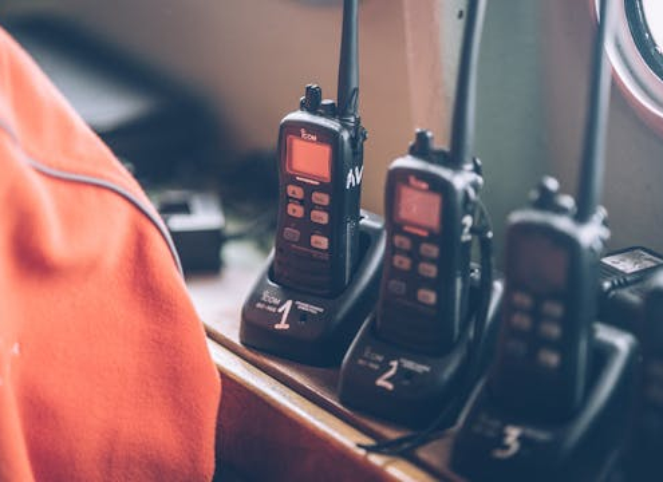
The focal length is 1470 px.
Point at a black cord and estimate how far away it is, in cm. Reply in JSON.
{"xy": [476, 351], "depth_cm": 107.2}
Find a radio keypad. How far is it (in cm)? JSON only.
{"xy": [536, 328], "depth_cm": 97.7}
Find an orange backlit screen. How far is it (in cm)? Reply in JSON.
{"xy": [418, 208], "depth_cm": 103.7}
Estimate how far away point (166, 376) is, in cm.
109.3
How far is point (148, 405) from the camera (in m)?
1.09
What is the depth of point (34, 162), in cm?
99.5
